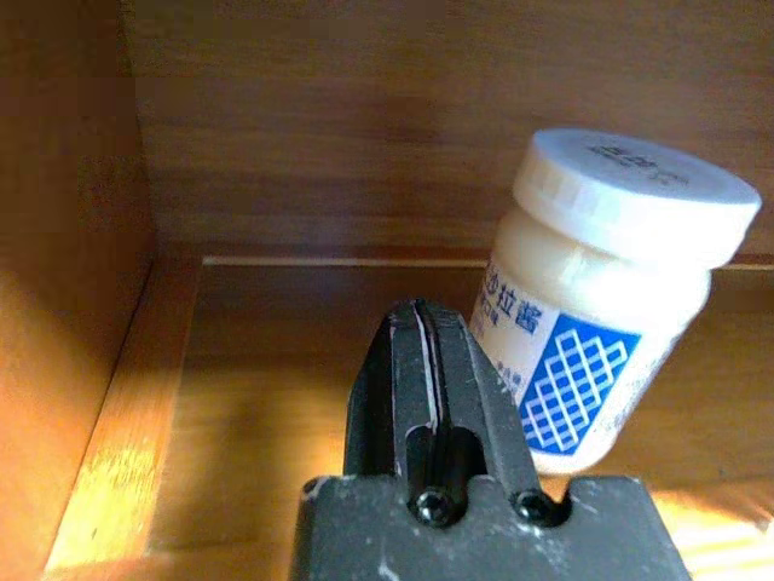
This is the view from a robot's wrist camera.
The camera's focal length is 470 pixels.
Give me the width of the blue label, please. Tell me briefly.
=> The blue label measures 2.1 cm across.
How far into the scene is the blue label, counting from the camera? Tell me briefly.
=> The blue label appears at a camera distance of 12.5 cm.
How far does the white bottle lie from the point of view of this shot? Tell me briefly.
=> The white bottle has a depth from the camera of 10.8 cm.
